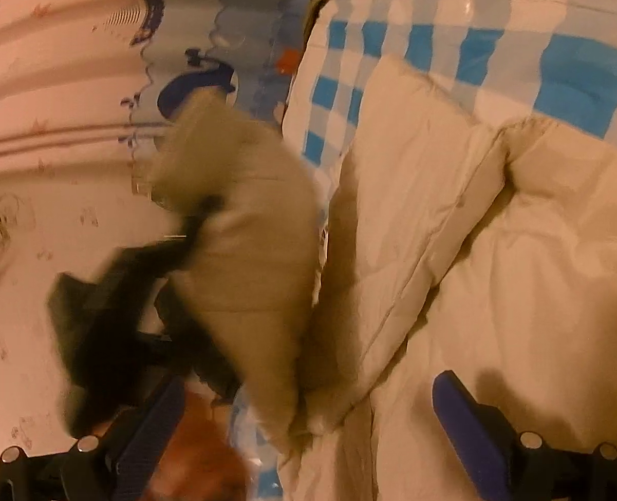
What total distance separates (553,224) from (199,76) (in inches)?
37.74

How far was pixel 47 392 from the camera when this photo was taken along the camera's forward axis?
681 millimetres

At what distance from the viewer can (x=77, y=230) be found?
119.0 centimetres

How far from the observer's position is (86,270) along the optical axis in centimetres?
110.0

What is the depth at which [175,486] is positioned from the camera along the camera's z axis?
0.420 ft

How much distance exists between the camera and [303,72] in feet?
1.887

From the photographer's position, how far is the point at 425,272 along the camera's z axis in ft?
0.581

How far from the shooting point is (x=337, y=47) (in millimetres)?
454

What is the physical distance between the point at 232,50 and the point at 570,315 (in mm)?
932

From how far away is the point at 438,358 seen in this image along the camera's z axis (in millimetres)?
165

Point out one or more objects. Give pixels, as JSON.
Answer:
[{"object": "wall", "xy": [51, 306]}]

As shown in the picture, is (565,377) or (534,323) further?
(534,323)

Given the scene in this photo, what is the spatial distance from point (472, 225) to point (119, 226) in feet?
4.613

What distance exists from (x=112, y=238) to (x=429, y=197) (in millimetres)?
1418

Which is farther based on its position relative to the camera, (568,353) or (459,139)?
(459,139)

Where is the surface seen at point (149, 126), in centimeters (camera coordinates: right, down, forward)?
(-47.2, -38.7, 82.1)

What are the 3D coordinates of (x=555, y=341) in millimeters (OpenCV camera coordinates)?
(95, 31, 90)

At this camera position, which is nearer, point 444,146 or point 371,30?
point 444,146
